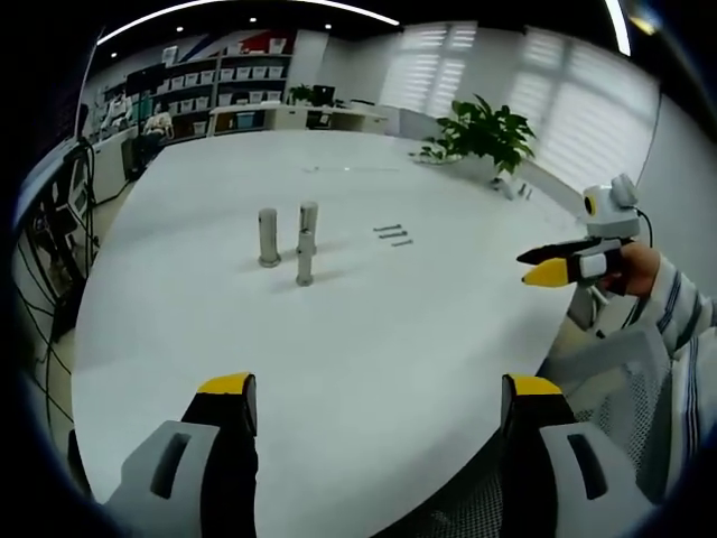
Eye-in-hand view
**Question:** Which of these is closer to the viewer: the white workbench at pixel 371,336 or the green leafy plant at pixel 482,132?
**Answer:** white workbench

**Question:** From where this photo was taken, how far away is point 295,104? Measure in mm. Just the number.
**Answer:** 2539

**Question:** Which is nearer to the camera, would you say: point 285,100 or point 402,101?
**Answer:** point 402,101

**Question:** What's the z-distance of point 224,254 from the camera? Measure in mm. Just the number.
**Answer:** 249

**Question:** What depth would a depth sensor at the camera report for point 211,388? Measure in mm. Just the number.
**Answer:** 75

